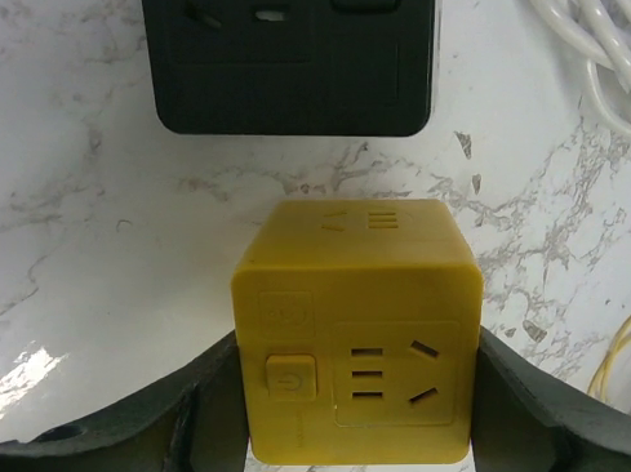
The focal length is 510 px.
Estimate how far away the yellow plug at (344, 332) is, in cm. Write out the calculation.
True size: about 5.7 cm
Edge pixels: (237, 333), (478, 331)
Size in the image = sqrt((478 - 237)^2 + (333 - 331)^2) = 241 px
Distance from the camera = focal length * true size / size in the image = 510 * 5.7 / 241 = 12.1 cm
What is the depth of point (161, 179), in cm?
15.3
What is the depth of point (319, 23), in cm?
9.6
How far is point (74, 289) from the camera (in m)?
0.149
